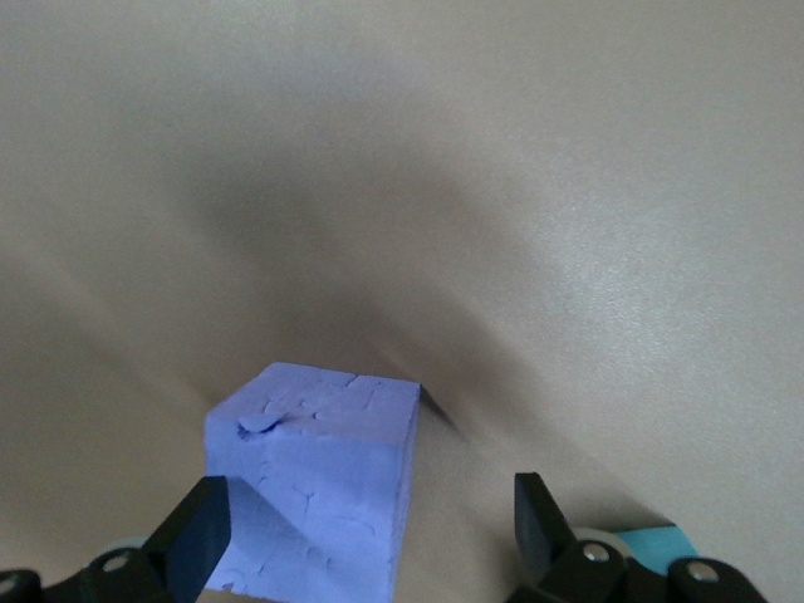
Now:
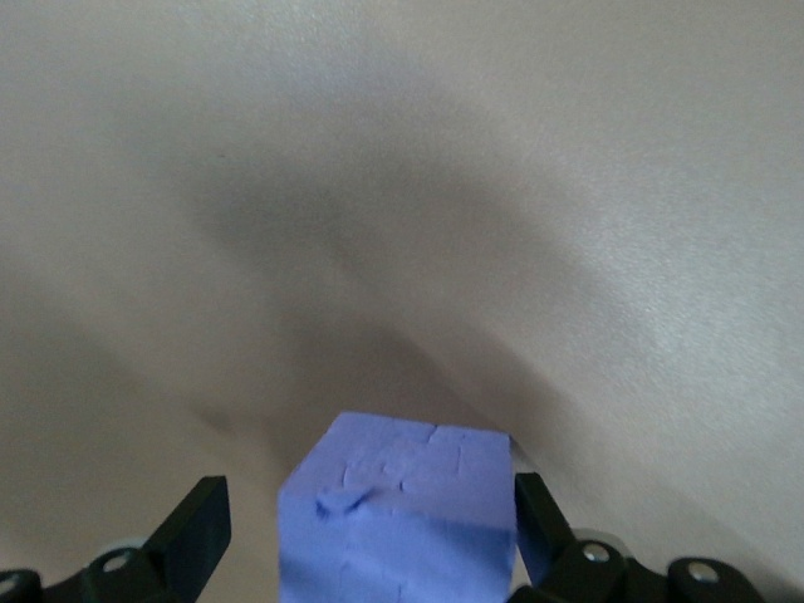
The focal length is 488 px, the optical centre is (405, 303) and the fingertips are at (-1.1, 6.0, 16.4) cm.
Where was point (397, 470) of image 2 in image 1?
[313, 405]
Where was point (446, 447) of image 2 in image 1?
[362, 390]
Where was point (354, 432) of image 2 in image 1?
[282, 377]
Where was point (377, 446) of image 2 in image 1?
[300, 387]
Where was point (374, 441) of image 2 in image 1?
[299, 384]
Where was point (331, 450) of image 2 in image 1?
[258, 388]
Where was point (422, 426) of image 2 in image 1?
[345, 375]
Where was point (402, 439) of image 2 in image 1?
[324, 383]
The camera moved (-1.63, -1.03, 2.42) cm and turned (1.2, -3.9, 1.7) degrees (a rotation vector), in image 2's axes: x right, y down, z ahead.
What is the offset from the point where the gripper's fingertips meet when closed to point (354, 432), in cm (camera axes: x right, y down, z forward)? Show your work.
In image 1: (282, 377)
Lens distortion: small
Without the rotation = (282, 377) rotated by (-1.2, 3.9, -1.7) degrees = (319, 389)
Disparity in y = 389 − 432 = -43 px
Pixels from centre = 389 − 303 = 86 px
Depth = (focal length × move down − pixels from centre × move ahead) / disparity = (488 × (-1.03) − 86 × 2.42) / (-43) = (-502.64 − 208.12) / (-43) = -710.76 / (-43) = 16.5 cm
Right of the camera = (x − centre x) × depth / focal length = (354 − 405) × 16.5 / 488 = -1.7 cm
Down from the camera = (y − centre y) × depth / focal length = (432 − 303) × 16.5 / 488 = 4.4 cm
Offset = (right, down, depth) − fingertips = (-1.7, 4.4, 16.5) − (-1.1, 6.0, 16.4) = (-0.6, -1.6, 0.1) cm
If I closed now, would that point be between the fingertips? maybe
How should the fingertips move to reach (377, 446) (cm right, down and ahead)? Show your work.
In image 1: (300, 387)
Lens distortion: small
Without the rotation = (300, 387) rotated by (-1.2, 3.9, -1.7) degrees = (337, 399)
Disparity in y = 399 − 446 = -47 px
Pixels from centre = 399 − 303 = 96 px
Depth = (focal length × move down − pixels from centre × move ahead) / disparity = (488 × (-1.03) − 96 × 2.42) / (-47) = (-502.64 − 232.32) / (-47) = -734.96 / (-47) = 15.6 cm
Right of the camera = (x − centre x) × depth / focal length = (377 − 405) × 15.6 / 488 = -0.9 cm
Down from the camera = (y − centre y) × depth / focal length = (446 − 303) × 15.6 / 488 = 4.6 cm
Offset = (right, down, depth) − fingertips = (-0.9, 4.6, 15.6) − (-1.1, 6.0, 16.4) = (0.2, -1.4, -0.8) cm
If I closed now, would that point be between the fingertips? maybe
